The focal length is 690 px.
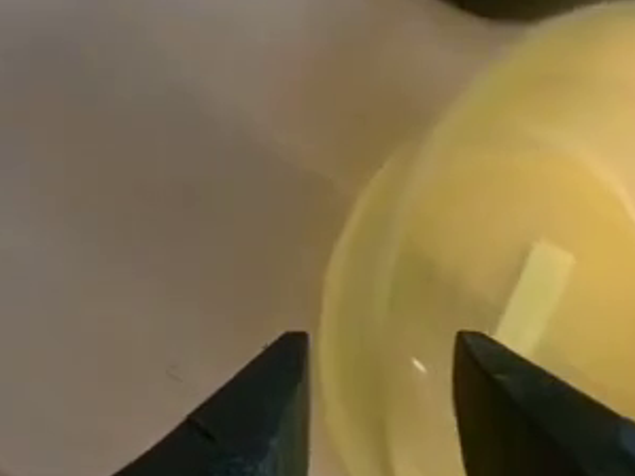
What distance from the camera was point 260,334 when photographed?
5.48 inches

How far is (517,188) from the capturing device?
0.545 feet

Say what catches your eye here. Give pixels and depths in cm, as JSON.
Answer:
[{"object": "small yellow bowl", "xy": [612, 300], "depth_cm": 17.6}]

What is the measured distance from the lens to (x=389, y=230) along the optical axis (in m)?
0.145

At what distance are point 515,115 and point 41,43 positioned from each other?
105 mm

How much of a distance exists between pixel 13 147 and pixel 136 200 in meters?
0.023

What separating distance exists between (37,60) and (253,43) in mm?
42

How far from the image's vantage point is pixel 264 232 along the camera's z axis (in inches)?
5.56

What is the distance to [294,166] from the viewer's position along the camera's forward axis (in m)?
0.145

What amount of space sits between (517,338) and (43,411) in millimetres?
103

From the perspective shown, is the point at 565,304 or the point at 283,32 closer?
the point at 283,32

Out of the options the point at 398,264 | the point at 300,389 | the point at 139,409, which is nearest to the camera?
the point at 300,389

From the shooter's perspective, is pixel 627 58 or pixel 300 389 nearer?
pixel 300 389

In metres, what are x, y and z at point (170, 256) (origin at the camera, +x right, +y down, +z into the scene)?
(-0.028, 0.004, 0.134)

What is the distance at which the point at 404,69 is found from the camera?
0.155 meters

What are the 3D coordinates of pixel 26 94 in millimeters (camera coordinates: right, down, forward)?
(-53, -26, 127)

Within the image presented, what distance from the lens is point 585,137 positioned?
0.174 meters

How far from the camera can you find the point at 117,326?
12.9 centimetres
